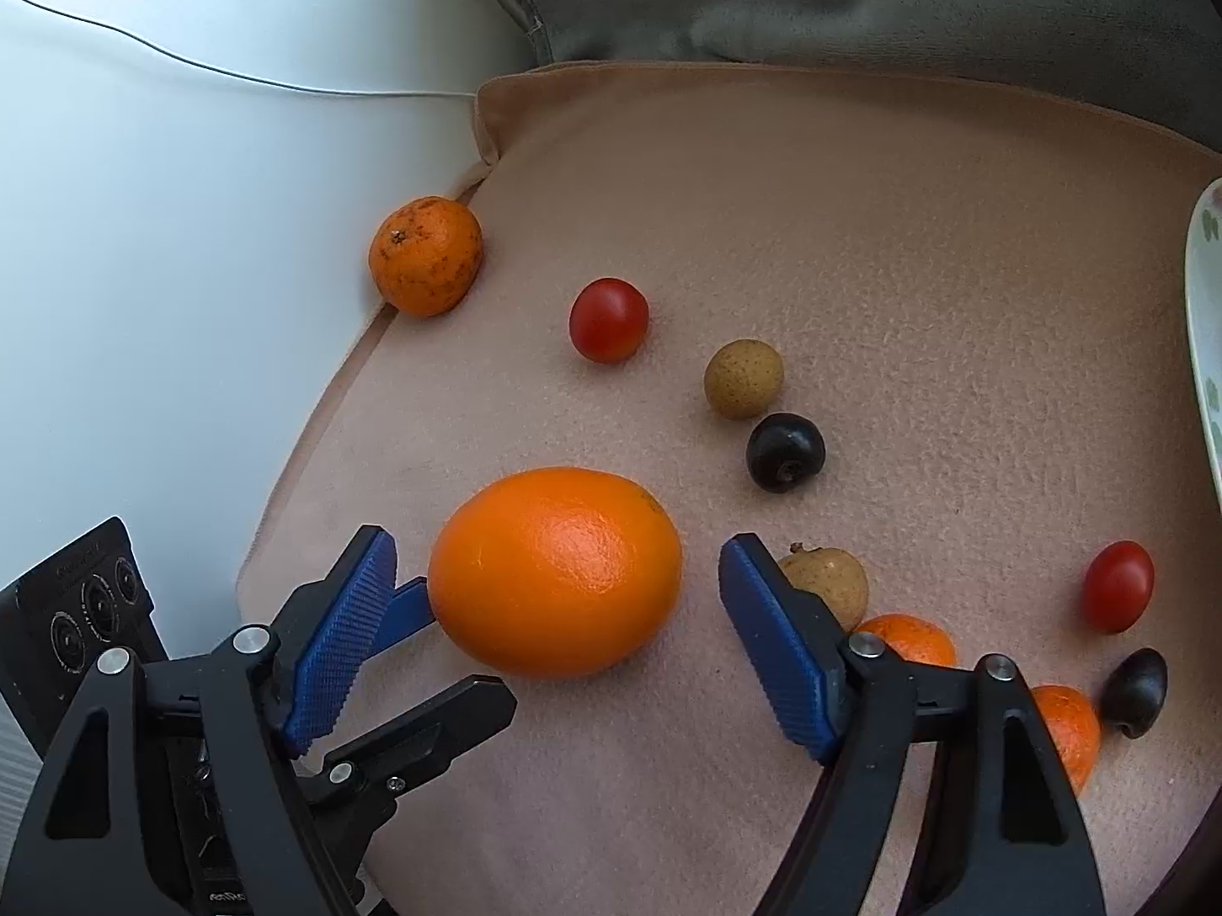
Suppose a radar at the camera lens pinged once. Would the echo off the mandarin at column 424, row 256 arrive before the echo off the dark cherry at column 785, row 451?
no
Judging sizes from this photo as if everything were the same distance away, would you overestimate or underestimate the size of the dark cherry at column 785, row 451 relative to the mandarin at column 424, row 256?
overestimate
Would a leftward swipe starting at the mandarin at column 424, row 256, as seen by the camera, head toward the longan?
no
Suppose the mandarin at column 424, row 256 is rotated so it points at the cherry tomato at column 608, row 319. Does it then point right or left in the camera's view?
right
Should I tell someone to clear more table space for the mandarin at column 424, row 256 than for the longan?
yes
Which of the dark cherry at column 785, row 451 or the mandarin at column 424, row 256 would a compact lightbox less easily hold for photographing?
the mandarin
